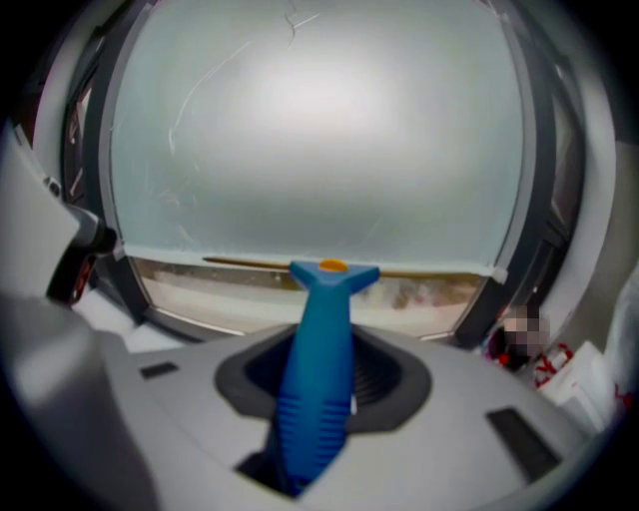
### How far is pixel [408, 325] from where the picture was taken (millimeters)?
669mm.

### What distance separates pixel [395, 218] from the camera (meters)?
0.339m.

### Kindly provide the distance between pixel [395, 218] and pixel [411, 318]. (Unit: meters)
0.674m.

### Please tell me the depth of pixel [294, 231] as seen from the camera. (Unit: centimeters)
35.3cm.

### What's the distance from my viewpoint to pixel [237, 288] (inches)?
33.3in.

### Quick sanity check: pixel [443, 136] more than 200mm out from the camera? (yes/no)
Yes.

